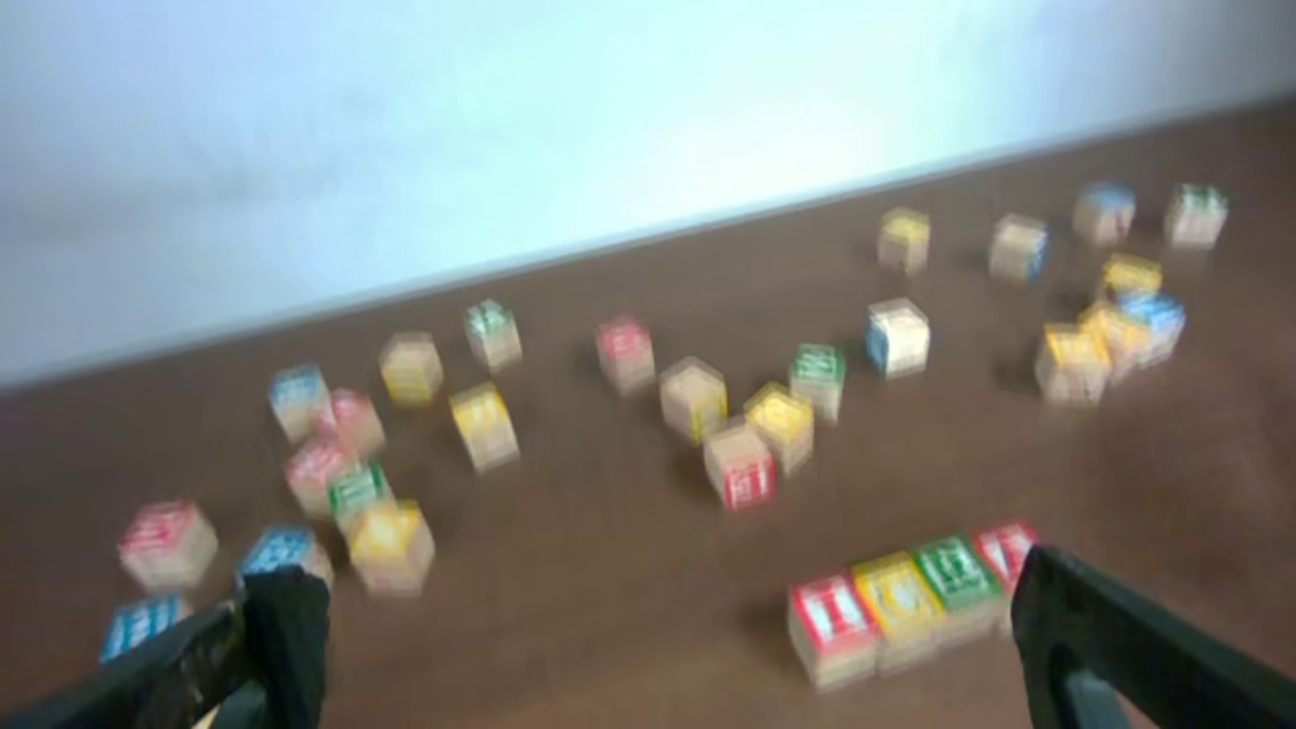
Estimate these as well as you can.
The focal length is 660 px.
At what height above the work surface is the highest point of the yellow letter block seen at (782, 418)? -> 3.1 centimeters
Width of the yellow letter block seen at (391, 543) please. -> 4.3 centimeters
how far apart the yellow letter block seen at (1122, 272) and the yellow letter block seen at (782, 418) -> 29.4 centimeters
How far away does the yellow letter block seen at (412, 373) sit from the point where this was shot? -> 47.8 centimeters
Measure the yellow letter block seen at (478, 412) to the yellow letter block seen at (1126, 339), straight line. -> 41.9 centimeters
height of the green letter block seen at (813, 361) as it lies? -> 3.2 centimeters
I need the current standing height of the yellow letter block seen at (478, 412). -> 3.3 centimeters
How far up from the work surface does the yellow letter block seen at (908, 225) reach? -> 3.1 centimeters
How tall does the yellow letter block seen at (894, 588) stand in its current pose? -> 3.0 centimeters
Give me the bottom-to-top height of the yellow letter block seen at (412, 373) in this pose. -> 3.1 centimeters
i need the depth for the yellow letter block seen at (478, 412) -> 42.1 centimeters
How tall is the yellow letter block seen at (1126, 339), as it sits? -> 3.1 centimeters
